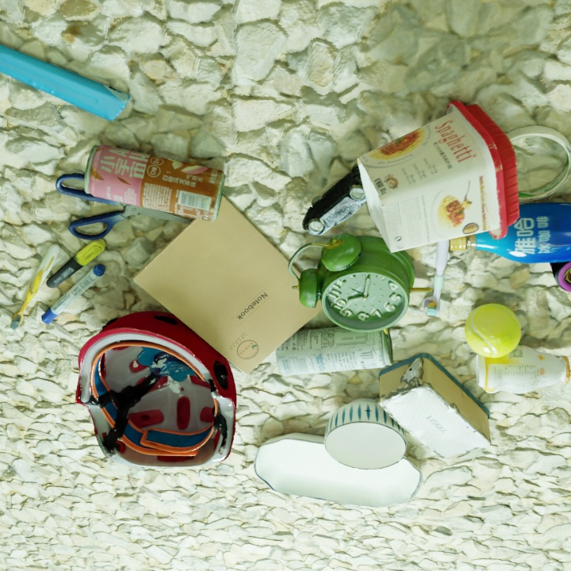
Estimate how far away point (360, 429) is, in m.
1.020
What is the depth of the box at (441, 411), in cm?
100.9
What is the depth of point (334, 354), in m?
0.919
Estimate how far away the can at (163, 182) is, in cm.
79.8
